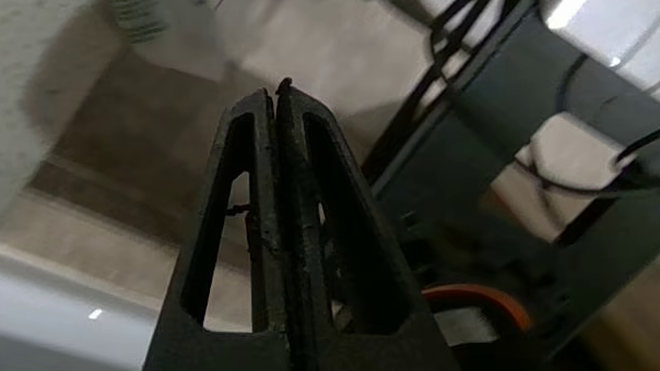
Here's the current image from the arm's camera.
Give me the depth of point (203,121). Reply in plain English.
1020 millimeters or so.
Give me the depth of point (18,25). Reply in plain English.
214 millimeters or so.
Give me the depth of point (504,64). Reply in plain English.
310 millimeters or so.
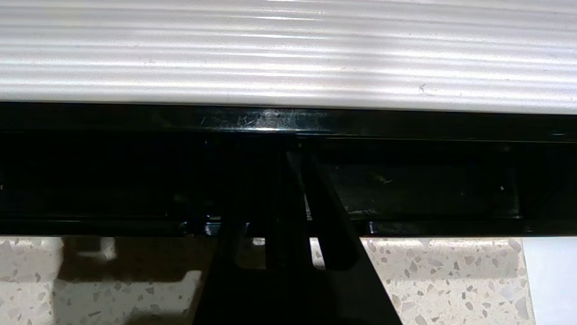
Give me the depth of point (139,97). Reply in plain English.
89 millimeters or so.
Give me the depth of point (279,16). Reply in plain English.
99 millimeters or so.
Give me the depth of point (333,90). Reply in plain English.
96 millimeters or so.
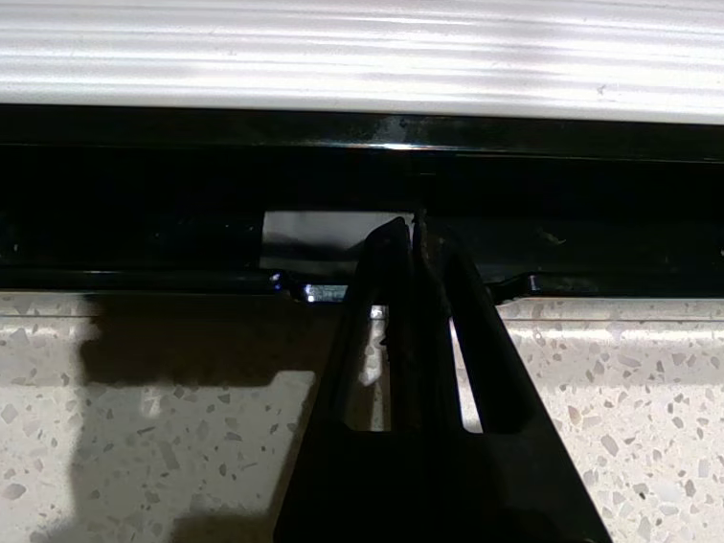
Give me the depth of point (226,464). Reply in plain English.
153 millimeters or so.
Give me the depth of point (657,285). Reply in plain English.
111 millimeters or so.
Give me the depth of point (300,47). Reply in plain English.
106 millimeters or so.
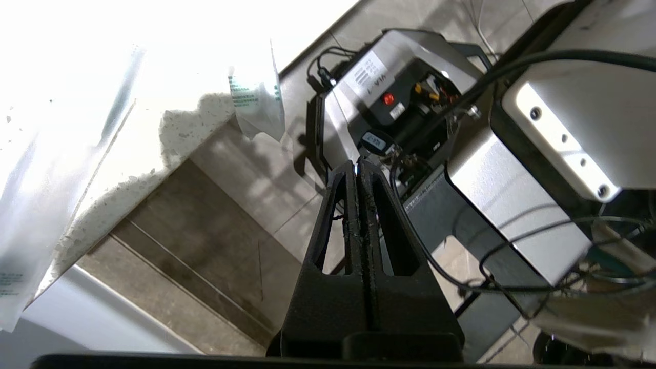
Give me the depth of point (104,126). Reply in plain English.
185 millimeters or so.
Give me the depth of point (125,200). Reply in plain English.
201 millimeters or so.
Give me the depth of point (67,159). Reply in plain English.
182 millimeters or so.
